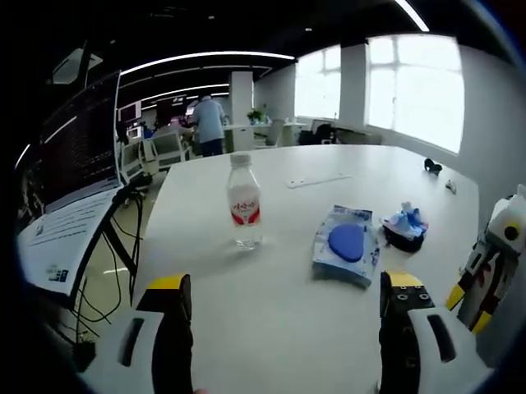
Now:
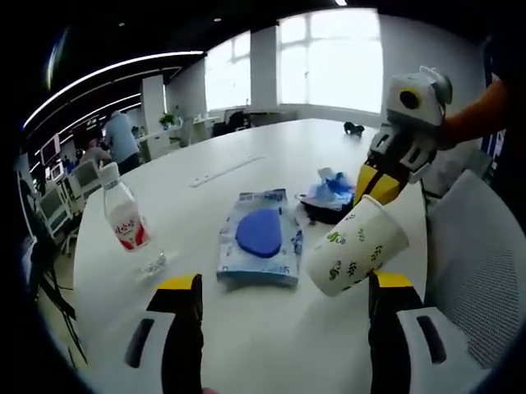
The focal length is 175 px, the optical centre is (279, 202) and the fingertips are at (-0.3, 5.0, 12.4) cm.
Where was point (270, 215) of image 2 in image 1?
[357, 230]
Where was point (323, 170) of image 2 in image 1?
[405, 204]
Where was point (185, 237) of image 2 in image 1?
[282, 228]
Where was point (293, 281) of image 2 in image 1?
[367, 283]
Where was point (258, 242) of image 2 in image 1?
[345, 248]
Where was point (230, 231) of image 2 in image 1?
[324, 234]
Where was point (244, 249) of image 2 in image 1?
[334, 251]
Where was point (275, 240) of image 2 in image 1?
[358, 250]
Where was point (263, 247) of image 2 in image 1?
[348, 253]
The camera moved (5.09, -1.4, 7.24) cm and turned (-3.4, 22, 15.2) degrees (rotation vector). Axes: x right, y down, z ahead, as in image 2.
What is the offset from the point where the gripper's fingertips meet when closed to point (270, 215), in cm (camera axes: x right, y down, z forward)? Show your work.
In image 1: (357, 230)
Lens distortion: too large to triangulate
Depth by eye: about 32.0 cm
Right of the camera = (x - centre x) * depth / focal length = (270 - 279) * 32.0 / 175 = -1.6 cm
Down from the camera = (y - centre y) * depth / focal length = (215 - 202) * 32.0 / 175 = 2.4 cm
From the fingertips = (right, down, depth) - fingertips = (-1.6, 2.4, 32.0) - (-0.3, 5.0, 12.4) = (-1.3, -2.6, 19.6) cm
Between the fingers? no
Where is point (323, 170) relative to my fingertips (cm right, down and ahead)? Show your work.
In image 1: (405, 204)
Lens distortion: too large to triangulate
Depth by eye: about 32.6 cm
Right of the camera: about 8.5 cm
Down from the camera: about -6.2 cm
From the fingertips = (right, down, depth) - fingertips = (8.5, -6.2, 32.6) - (-0.3, 5.0, 12.4) = (8.8, -11.2, 20.2) cm
Between the fingers? no
